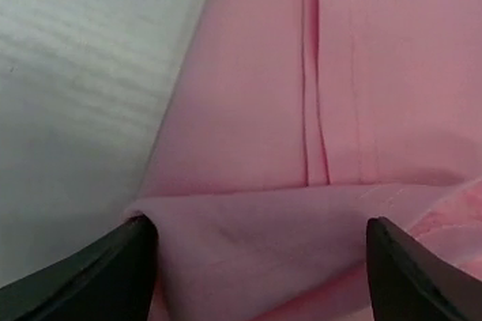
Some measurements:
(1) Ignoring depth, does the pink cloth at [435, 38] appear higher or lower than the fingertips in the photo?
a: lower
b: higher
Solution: b
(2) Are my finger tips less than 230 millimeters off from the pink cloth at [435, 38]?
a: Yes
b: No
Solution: a
